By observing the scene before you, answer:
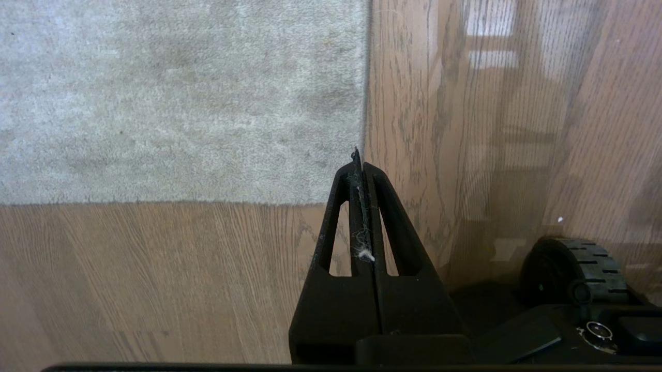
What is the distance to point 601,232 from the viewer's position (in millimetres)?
524

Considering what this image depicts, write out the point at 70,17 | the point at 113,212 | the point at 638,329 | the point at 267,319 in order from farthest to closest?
1. the point at 267,319
2. the point at 113,212
3. the point at 70,17
4. the point at 638,329

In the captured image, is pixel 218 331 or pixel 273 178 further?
pixel 218 331

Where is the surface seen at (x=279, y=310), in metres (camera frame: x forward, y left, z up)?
(0.610, 0.094, -0.217)

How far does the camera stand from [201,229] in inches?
21.28

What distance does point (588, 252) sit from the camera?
1.455ft

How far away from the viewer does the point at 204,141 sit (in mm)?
464

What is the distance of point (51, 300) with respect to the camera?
62.2cm

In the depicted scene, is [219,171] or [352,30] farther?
[219,171]

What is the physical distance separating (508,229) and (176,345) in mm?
652

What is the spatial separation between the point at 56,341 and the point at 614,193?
3.411 ft

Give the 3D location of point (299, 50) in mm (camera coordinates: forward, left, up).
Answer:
(410, 39, 174)

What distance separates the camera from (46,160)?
0.50m

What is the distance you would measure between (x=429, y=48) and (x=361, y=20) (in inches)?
3.66

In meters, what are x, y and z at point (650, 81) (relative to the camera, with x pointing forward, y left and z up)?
(0.426, -0.412, 0.143)

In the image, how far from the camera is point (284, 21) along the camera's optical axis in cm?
39.8

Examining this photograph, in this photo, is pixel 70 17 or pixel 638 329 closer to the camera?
pixel 638 329

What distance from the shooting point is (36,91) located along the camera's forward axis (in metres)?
0.45

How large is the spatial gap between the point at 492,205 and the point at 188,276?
0.52m

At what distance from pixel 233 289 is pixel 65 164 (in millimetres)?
326

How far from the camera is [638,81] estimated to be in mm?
426

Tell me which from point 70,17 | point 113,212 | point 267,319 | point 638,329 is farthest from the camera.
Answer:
point 267,319

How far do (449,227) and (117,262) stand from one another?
1.864 feet
